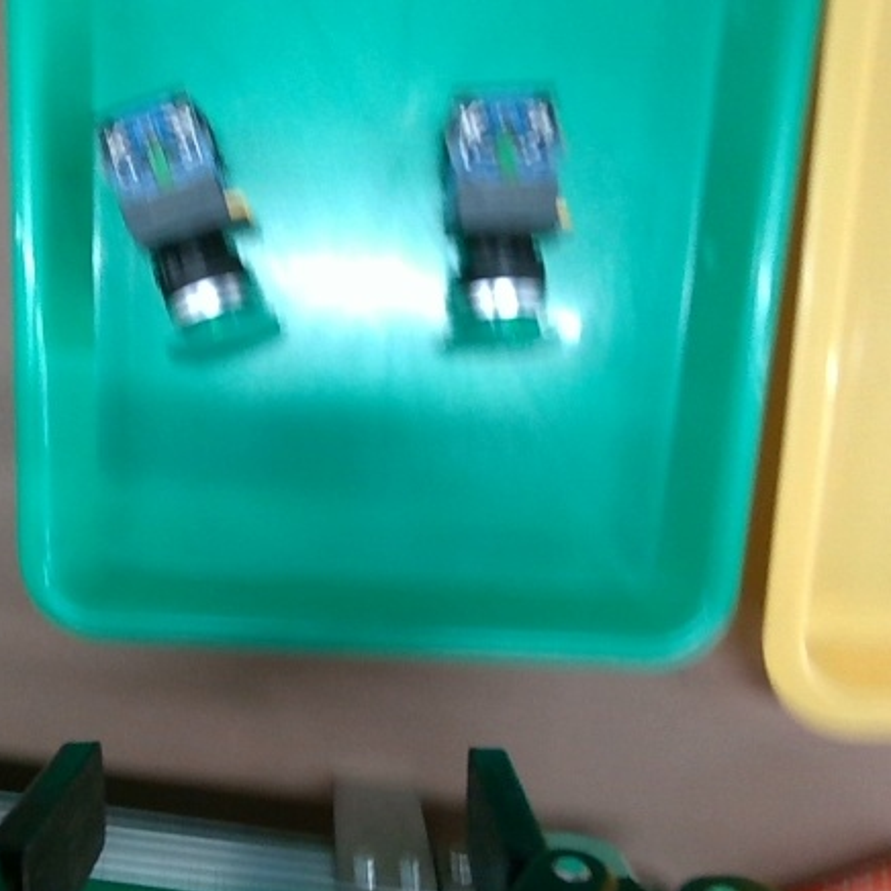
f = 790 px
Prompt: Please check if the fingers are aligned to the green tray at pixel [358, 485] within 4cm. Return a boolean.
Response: False

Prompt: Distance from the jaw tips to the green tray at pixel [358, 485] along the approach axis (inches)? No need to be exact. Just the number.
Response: 5

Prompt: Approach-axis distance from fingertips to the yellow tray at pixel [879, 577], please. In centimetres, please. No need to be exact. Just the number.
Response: 13

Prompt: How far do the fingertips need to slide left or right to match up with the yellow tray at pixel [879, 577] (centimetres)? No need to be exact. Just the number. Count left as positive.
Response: -21

